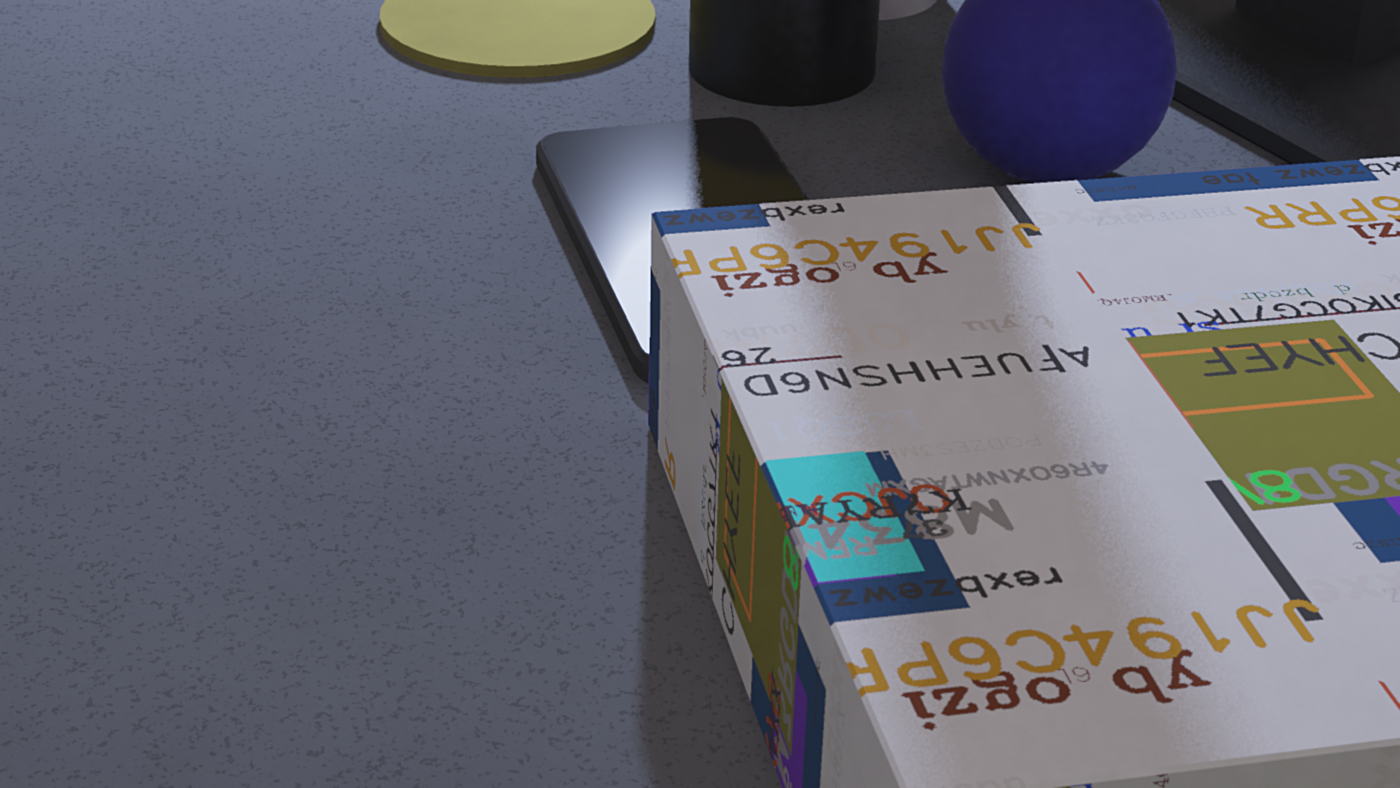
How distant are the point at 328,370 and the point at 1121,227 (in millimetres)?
198

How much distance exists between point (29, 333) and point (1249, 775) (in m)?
0.352

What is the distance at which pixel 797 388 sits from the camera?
481 millimetres

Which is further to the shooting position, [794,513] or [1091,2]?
[1091,2]

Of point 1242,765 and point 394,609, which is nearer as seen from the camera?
point 1242,765

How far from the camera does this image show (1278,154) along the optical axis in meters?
0.717

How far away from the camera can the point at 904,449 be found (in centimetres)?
46.2

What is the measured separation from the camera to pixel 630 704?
0.486m

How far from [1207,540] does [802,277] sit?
4.79 inches

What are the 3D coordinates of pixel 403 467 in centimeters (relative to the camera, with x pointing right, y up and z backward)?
(-6.9, -1.7, -56.1)

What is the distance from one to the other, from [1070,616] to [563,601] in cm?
13.7

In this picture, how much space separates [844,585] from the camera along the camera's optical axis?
423mm

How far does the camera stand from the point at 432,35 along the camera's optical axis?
77.6cm

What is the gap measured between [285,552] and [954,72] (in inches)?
10.00

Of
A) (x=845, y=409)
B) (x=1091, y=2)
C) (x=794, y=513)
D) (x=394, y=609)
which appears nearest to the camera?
(x=794, y=513)

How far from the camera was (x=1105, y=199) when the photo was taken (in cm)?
55.9

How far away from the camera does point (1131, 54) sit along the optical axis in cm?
66.0

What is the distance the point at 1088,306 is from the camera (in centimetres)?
51.4

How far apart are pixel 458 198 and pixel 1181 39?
0.248 metres

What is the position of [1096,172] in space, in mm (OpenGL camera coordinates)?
(113, 63, -681)

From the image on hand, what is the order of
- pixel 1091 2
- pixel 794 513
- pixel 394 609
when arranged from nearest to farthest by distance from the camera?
pixel 794 513
pixel 394 609
pixel 1091 2

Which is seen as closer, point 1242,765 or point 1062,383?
point 1242,765

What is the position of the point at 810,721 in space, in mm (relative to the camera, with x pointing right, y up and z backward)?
(20, -59, -435)
